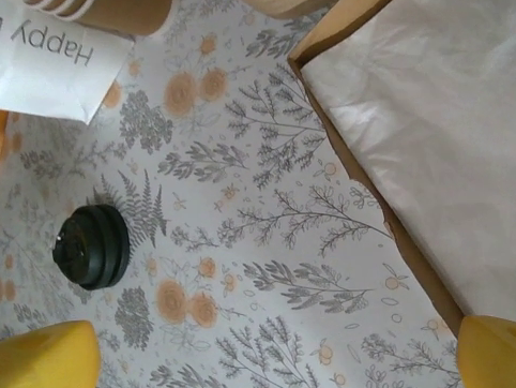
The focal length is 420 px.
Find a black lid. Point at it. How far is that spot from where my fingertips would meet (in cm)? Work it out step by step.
Where the fingertips would meet: at (278, 338), depth ≈ 9.3 cm
Black lid: at (91, 245), depth ≈ 41.0 cm
Forward = object depth - fingertip depth = 41.0 - 9.3 = 31.7 cm
Right of the fingertips ≈ -18.0 cm
Down from the fingertips ≈ 3.1 cm
Distance = √(forward² + right² + down²) = √(31.7² + (-18.0)² + 3.1²) = 36.6 cm
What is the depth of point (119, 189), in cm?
44.3
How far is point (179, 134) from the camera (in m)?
0.395
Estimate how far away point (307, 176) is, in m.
0.317
